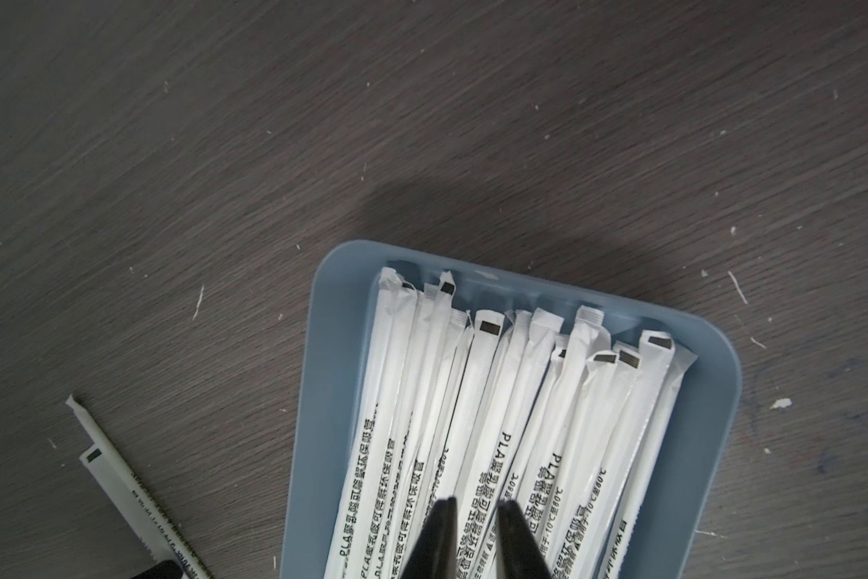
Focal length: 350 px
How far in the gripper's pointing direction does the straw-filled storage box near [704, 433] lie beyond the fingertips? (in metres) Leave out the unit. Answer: 0.052
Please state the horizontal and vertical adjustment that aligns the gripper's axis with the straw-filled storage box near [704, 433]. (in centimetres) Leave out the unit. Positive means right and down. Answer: 9.3, 2.2
